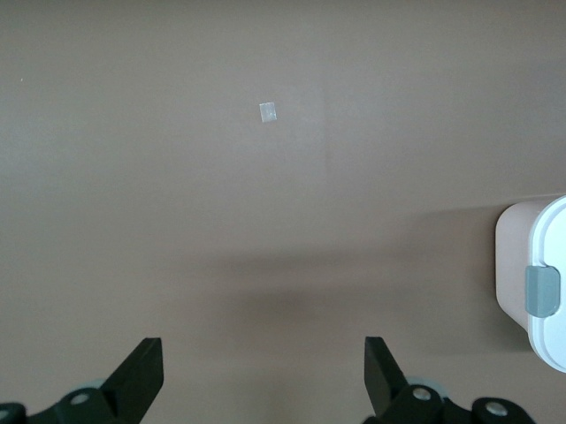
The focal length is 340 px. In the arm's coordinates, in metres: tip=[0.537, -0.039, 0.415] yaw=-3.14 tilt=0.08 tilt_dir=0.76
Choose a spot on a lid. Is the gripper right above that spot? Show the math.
Lid: at (545, 289)
Going straight down, the gripper lands at: (294, 217)
Error right in the image ≈ 0.316 m
Error up in the image ≈ -0.072 m
Image right, in the arm's axes = (cos(yaw), sin(yaw)) = (cos(-3.14), sin(-3.14)) = (-1.000, -0.002)
Image up, in the arm's axes = (-sin(yaw), cos(yaw)) = (0.002, -1.000)
Move = error right · image right + error up · image up = 0.316 · (-1.000, -0.002) + (-0.072) · (0.002, -1.000) = (-0.316, 0.071) m
Target = tip + move = (0.537, -0.039) + (-0.316, 0.071) = (0.221, 0.032) m
Distance to move = √((-0.316)² + 0.071²) = 0.324 m
Lined up (within 0.02 m)? 0.324 ≥ 0.02, so no
